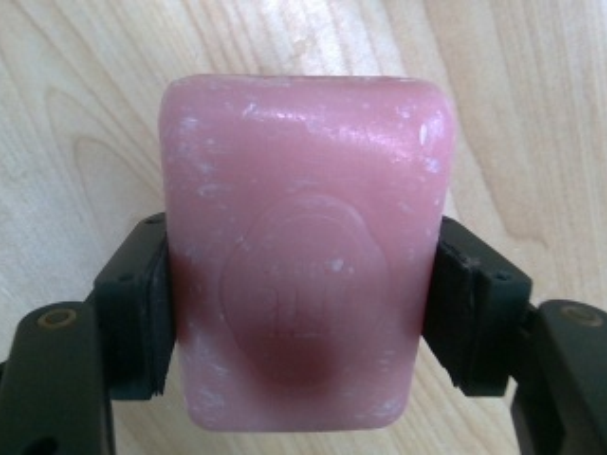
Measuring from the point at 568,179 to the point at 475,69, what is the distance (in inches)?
2.01

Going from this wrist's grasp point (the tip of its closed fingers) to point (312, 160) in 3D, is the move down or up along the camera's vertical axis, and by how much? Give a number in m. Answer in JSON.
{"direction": "up", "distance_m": 0.017}

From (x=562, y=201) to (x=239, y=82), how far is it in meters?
0.130

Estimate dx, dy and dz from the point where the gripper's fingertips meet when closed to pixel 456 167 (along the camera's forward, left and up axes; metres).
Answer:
(0.025, -0.049, 0.026)

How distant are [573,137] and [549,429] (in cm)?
10.9

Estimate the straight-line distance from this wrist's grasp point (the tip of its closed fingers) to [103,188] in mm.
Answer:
64

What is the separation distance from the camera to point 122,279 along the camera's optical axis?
0.211ft

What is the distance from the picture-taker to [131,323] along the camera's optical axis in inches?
2.51

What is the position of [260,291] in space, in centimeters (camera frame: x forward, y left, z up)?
(7.0, 0.7, -1.1)

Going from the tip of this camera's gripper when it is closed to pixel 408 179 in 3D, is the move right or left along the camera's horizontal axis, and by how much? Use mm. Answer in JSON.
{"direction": "right", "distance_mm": 17}

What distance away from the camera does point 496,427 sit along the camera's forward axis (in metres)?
0.171

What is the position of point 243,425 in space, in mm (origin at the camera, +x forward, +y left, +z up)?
(81, 12, -39)

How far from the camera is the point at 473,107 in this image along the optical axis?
13.3 cm

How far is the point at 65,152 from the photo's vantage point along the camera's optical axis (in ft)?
0.384

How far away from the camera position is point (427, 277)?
0.078 metres

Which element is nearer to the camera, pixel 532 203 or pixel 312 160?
pixel 312 160

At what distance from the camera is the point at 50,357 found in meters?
0.055

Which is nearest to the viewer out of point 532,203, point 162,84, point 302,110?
point 302,110

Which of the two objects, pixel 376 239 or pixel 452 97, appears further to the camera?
pixel 452 97

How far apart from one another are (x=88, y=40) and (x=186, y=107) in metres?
0.074

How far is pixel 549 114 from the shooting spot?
0.452 ft

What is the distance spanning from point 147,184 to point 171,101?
70 mm

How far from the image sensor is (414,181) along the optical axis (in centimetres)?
6.6

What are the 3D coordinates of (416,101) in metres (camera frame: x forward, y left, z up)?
(0.063, -0.017, 0.019)

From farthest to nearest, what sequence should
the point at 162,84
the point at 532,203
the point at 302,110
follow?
the point at 532,203
the point at 162,84
the point at 302,110

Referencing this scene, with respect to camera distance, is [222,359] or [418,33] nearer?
[222,359]
